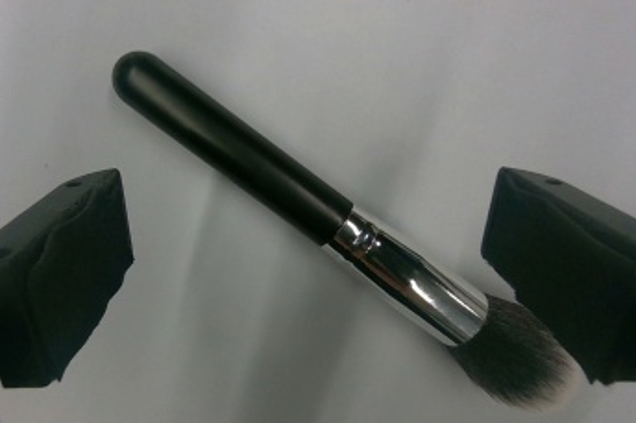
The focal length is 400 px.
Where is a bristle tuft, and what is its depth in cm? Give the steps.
Location: (514, 361)
Opposite edges: (480, 331), (562, 390)
Apparent size = sqrt((562 - 480)^2 + (390 - 331)^2) = 101 px
Real size: about 3.1 cm
Distance from the camera = focal length * real size / apparent size = 400 * 3.1 / 101 = 12.3 cm
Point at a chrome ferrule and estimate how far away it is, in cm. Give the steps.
Location: (439, 300)
Opposite edges: (338, 229), (478, 329)
Apparent size = sqrt((478 - 338)^2 + (329 - 229)^2) = 172 px
Real size: about 5.2 cm
Distance from the camera = focal length * real size / apparent size = 400 * 5.2 / 172 = 12.1 cm
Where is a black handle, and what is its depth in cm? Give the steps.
Location: (185, 113)
Opposite edges: (119, 63), (338, 226)
Apparent size = sqrt((338 - 119)^2 + (226 - 63)^2) = 273 px
Real size: about 7.8 cm
Distance from the camera = focal length * real size / apparent size = 400 * 7.8 / 273 = 11.4 cm
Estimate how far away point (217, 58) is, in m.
0.126
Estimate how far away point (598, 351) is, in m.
0.066
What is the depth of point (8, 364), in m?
0.063
